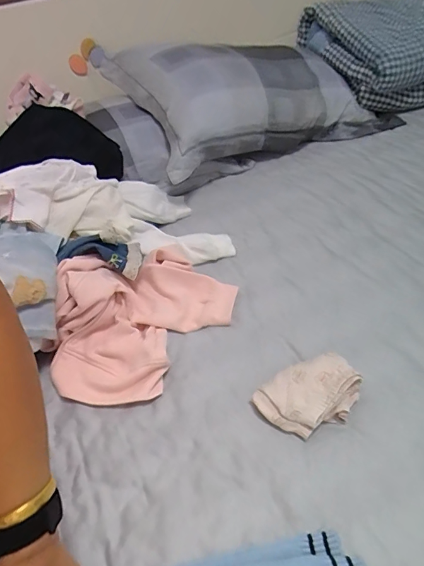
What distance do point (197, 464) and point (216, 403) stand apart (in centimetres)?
9.1

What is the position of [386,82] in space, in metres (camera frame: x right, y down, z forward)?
(0.484, -0.556, 1.140)

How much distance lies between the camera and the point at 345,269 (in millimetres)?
778

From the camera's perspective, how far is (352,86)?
4.022 feet

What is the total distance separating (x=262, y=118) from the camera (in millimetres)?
1000

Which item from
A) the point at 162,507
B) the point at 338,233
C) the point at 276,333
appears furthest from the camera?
the point at 338,233

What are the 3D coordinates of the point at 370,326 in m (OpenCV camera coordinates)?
(0.254, 0.070, 0.660)

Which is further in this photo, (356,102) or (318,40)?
(318,40)

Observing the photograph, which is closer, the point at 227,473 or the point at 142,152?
the point at 227,473

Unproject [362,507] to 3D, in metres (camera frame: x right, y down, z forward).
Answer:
(0.174, 0.259, 0.475)

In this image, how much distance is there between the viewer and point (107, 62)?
111.2 cm

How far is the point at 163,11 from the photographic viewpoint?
116.5cm

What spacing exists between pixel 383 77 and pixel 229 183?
1.741 feet

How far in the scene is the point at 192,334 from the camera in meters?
0.699

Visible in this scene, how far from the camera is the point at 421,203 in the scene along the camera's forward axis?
2.970ft

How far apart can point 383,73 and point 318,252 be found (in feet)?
2.061

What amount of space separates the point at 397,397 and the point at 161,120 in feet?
2.589

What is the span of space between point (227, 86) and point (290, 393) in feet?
2.536

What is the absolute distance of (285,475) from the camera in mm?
509

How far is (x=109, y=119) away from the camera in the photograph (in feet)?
3.394

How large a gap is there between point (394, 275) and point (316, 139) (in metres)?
0.557

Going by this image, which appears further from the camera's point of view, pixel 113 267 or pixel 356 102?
pixel 356 102

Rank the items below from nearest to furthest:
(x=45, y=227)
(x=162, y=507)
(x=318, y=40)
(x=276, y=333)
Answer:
(x=162, y=507)
(x=276, y=333)
(x=45, y=227)
(x=318, y=40)
